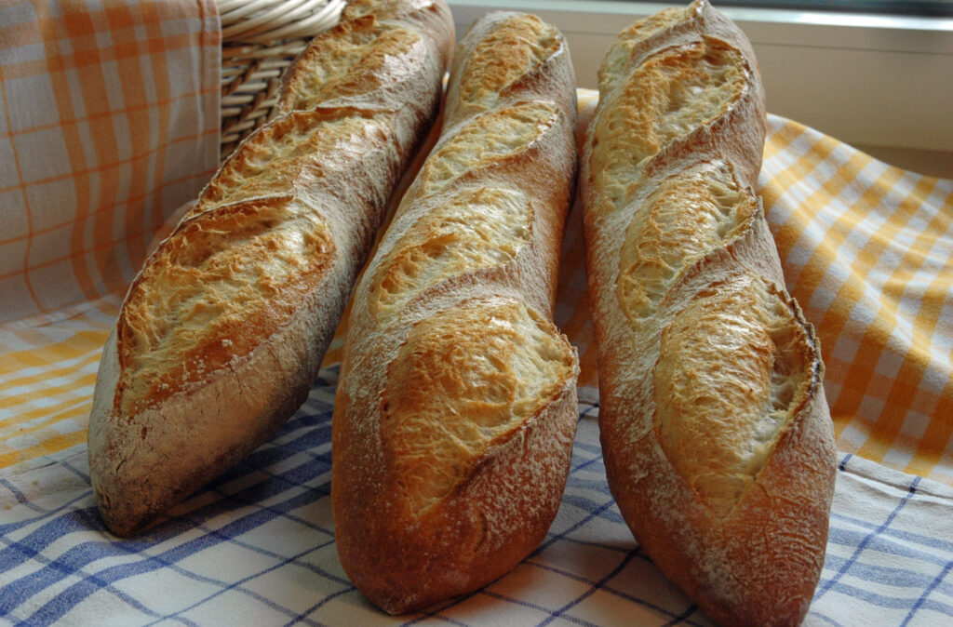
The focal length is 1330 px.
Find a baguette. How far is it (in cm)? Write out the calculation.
Location: (465, 337)
Edges: (412, 608), (522, 17)
Size in pixels = √((522 − 412)² + (608 − 17)²) = 601 px
Physical size ≈ 24.0 cm
Distance = focal length × physical size / size in pixels = 1330 × 24.0 / 601 = 53.1 cm
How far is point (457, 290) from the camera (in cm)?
55.2
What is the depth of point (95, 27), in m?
0.663
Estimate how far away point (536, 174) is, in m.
0.636
